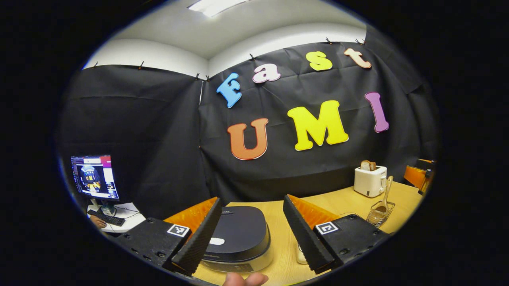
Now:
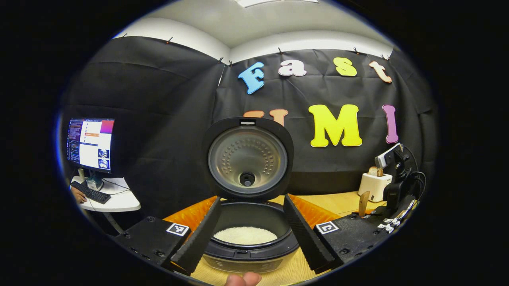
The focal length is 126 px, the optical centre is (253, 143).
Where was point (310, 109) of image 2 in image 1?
[289, 113]
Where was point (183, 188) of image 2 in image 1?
[186, 205]
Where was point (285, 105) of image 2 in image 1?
[265, 113]
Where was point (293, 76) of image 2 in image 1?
[268, 81]
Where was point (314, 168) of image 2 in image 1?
[304, 171]
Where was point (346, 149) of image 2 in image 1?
[332, 148]
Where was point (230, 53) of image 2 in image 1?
[208, 66]
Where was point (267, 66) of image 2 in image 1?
[242, 75]
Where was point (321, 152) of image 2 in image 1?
[307, 154]
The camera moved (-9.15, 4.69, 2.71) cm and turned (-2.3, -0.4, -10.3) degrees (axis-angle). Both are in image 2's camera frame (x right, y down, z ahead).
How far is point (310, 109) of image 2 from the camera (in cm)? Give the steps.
Match in image 1: (289, 113)
Lens distortion: too large to triangulate
Depth ~ 70.9 cm
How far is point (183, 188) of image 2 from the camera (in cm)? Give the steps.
Match in image 1: (186, 205)
Lens distortion: too large to triangulate
Depth ~ 78.5 cm
